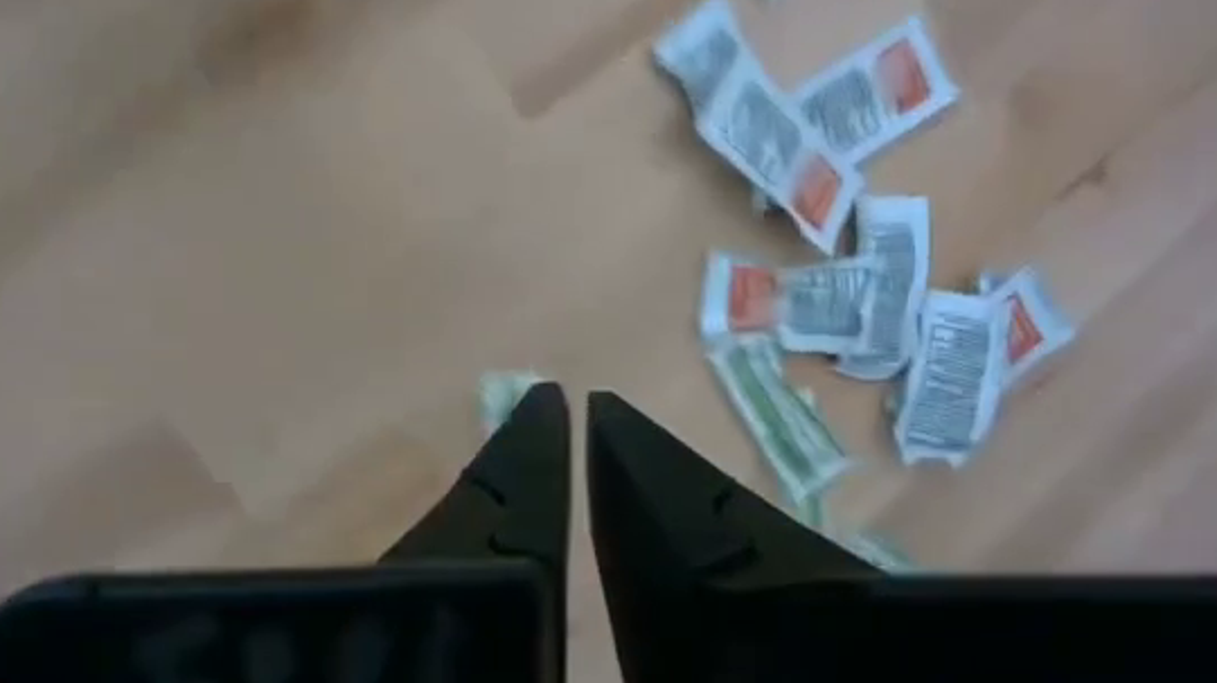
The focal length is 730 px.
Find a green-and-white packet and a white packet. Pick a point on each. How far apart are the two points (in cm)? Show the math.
Green-and-white packet: at (805, 454), depth ≈ 24.6 cm
White packet: at (884, 91), depth ≈ 24.2 cm
Difference across the image ≈ 12.5 cm
Depth difference = 24.6 - 24.2 = 0.4 cm
Distance = √(difference across the image² + depth difference²) = √(12.5² + 0.4²) = 12.5 cm
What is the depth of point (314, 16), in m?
0.202
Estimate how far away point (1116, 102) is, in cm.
26.5
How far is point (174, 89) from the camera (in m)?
0.196
